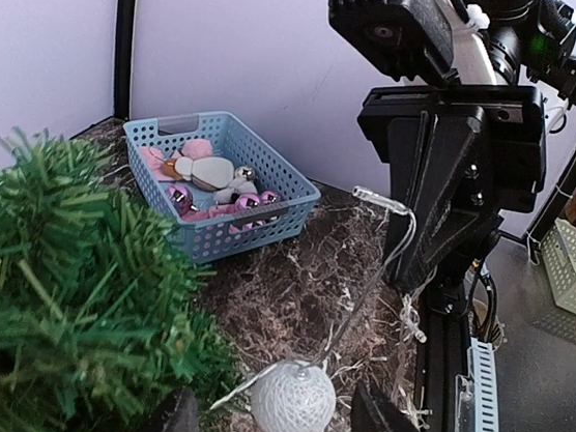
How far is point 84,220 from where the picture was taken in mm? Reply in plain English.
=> Around 99 mm.
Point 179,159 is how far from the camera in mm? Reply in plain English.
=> Point 179,159 sits about 591 mm away.
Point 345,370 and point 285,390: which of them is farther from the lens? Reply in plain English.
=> It's point 345,370.
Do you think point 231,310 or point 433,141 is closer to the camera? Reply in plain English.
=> Pretty sure it's point 433,141.
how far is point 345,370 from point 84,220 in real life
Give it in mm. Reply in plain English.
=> About 350 mm apart.
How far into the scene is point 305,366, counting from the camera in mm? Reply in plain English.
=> I'd say 192 mm.
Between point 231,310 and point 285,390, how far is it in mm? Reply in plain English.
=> Close to 244 mm.
